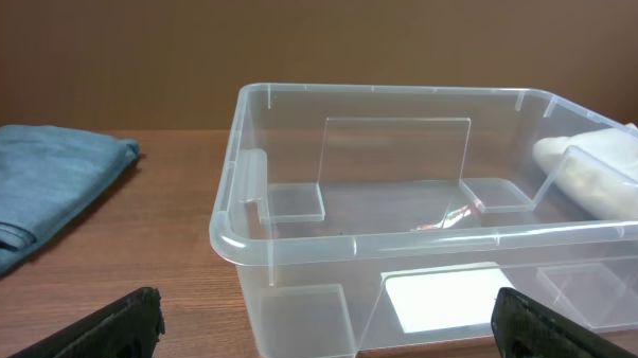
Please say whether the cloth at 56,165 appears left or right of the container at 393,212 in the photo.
left
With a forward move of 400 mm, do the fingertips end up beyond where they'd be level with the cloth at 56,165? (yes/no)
Yes.
